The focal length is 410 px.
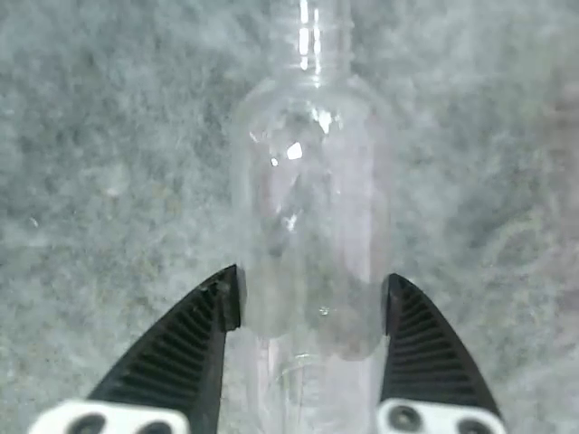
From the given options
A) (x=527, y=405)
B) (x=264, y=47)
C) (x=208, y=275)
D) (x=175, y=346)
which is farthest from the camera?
(x=527, y=405)

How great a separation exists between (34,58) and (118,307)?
0.266ft

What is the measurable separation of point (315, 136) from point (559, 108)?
80 millimetres

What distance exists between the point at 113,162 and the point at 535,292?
0.152m

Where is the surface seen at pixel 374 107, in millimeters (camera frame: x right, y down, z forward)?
(23, -33, 121)

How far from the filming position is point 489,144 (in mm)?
132

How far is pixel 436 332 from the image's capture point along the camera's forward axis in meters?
0.102

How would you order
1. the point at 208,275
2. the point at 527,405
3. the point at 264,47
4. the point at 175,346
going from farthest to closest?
the point at 527,405 > the point at 208,275 > the point at 264,47 > the point at 175,346

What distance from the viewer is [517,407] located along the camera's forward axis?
0.166m

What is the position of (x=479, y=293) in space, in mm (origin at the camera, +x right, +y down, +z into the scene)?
(66, 28, 149)

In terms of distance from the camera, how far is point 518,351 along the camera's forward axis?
0.158 meters

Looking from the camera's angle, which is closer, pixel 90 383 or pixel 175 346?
pixel 175 346

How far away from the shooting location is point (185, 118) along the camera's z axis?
0.398 feet

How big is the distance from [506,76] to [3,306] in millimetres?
181

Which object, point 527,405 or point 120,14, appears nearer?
point 120,14

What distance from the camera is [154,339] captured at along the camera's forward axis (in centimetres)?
9.6

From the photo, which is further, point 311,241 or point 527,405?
point 527,405

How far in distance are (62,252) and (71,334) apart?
32 mm

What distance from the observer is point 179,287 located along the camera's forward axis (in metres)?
0.139

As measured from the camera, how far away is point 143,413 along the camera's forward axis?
74 millimetres

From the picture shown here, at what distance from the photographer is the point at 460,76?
0.125m

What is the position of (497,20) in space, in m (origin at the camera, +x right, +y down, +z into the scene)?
(0.059, -0.059, 0.121)

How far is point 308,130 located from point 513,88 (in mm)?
66
